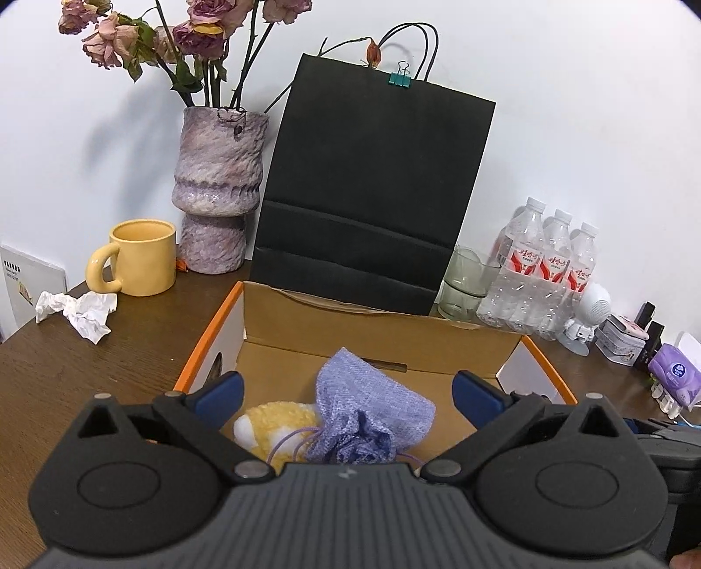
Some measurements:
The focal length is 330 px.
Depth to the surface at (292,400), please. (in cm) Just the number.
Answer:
28.3
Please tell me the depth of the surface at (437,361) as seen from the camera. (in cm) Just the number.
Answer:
36.0
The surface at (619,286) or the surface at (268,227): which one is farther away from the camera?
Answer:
surface at (619,286)
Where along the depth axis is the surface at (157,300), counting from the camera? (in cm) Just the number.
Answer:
36.4
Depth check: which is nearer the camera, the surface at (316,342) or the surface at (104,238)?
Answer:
surface at (316,342)
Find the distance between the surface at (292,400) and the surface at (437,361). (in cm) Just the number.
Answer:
17.1
